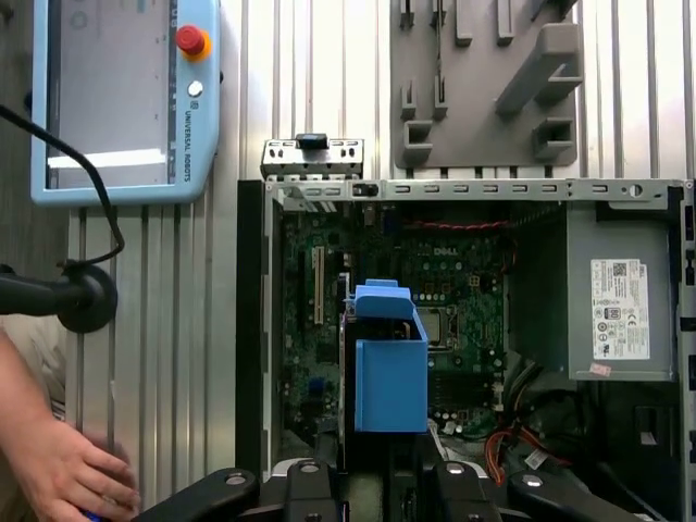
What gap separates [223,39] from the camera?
522 millimetres

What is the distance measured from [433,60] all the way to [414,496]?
19.30 inches

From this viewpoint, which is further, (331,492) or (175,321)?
(175,321)

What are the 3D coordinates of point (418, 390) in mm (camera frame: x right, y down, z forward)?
(20, 36, 123)

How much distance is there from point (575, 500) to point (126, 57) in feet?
1.915

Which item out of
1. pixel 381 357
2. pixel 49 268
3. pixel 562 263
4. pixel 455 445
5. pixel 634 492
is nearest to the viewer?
pixel 381 357

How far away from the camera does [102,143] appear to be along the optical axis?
49.2 centimetres

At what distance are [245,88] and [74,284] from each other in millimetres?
306

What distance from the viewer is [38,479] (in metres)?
0.464

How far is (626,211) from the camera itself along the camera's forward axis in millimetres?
322

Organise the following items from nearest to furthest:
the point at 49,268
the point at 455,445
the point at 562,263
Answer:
the point at 562,263
the point at 455,445
the point at 49,268

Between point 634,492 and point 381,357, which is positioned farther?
point 634,492

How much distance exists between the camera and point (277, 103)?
20.30 inches

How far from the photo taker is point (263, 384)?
33.3cm

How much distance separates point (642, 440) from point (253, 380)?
0.995ft

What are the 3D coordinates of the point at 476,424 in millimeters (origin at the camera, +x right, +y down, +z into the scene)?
(141, 173, 469)

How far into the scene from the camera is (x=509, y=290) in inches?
18.79

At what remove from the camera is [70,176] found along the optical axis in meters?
0.493

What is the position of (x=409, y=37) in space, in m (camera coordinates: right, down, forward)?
(0.071, -0.268, 0.500)

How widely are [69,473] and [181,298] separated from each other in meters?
0.223

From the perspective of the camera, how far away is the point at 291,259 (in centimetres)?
48.6

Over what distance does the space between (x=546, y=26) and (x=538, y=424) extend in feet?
1.299

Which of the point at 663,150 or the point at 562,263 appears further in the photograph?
the point at 663,150
